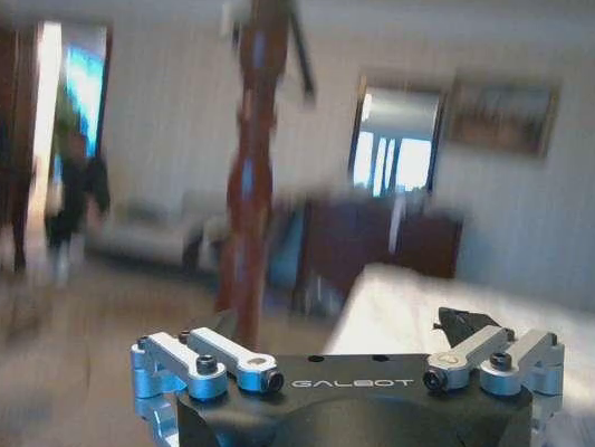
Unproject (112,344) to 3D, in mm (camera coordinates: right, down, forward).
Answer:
(-954, 625, 2309)

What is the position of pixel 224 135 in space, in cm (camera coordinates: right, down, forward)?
(-64.8, -79.0, 396.9)

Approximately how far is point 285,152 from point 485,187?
1.703 metres

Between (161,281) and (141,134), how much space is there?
144.2 centimetres

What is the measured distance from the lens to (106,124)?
4216 millimetres

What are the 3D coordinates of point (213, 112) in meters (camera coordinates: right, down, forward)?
(-0.751, -1.003, 3.977)

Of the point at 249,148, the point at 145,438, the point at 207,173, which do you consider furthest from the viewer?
the point at 207,173

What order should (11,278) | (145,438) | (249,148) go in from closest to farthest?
(249,148), (145,438), (11,278)

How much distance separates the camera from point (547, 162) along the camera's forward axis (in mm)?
3394

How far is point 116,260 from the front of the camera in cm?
390.4

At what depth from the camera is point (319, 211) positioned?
3.335 meters

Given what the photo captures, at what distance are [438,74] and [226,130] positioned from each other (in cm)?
188.4

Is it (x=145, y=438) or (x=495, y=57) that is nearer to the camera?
(x=145, y=438)

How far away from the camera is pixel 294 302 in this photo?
335.2 centimetres

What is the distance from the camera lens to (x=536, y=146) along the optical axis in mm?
3400

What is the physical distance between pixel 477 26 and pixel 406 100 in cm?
80.2

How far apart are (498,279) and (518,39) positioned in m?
1.933

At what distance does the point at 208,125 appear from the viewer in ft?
13.114

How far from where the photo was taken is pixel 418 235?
3.179 m

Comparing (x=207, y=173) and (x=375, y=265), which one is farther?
(x=207, y=173)

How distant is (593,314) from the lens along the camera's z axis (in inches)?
132.97

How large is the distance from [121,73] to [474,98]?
3189mm

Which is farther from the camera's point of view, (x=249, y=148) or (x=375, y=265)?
(x=375, y=265)
